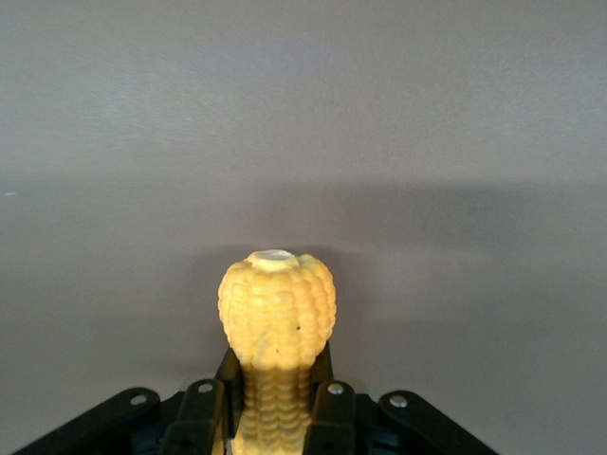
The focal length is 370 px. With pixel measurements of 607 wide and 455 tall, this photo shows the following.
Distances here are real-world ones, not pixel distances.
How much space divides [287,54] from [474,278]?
141 mm

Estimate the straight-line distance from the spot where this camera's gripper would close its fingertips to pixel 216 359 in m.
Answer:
0.050

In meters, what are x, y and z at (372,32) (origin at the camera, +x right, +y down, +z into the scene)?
(0.029, -0.087, 0.162)

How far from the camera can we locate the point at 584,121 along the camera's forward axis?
168 mm

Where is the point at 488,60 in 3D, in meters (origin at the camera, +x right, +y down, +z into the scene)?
(0.082, -0.076, 0.164)

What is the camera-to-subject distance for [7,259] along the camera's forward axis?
0.186 m

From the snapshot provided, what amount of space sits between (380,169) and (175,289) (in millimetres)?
119

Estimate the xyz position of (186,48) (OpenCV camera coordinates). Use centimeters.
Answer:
(-5.4, -8.1, 16.5)

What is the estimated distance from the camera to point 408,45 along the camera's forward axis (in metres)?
0.163

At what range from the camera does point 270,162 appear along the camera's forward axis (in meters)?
0.174

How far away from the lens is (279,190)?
176mm

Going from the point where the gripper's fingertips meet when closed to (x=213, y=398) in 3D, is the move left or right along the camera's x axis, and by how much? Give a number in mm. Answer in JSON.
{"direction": "left", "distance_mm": 18}

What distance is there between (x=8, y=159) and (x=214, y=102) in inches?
4.14

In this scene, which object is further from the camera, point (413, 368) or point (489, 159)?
point (413, 368)

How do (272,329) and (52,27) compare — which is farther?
(52,27)

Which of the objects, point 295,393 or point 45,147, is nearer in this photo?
point 295,393

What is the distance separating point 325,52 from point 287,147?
1.78 inches

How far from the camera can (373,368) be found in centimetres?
19.4

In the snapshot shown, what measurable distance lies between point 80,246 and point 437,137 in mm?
183

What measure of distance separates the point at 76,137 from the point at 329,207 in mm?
125

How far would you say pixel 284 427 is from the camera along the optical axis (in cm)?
13.6

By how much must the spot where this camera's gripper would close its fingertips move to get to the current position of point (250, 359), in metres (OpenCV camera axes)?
(-0.010, -0.011, -0.028)

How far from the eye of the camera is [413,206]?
0.177m

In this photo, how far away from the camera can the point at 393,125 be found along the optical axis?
0.170 metres

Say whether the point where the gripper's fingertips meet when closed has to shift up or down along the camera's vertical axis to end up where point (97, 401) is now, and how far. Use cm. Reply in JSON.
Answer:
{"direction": "down", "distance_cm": 3.6}
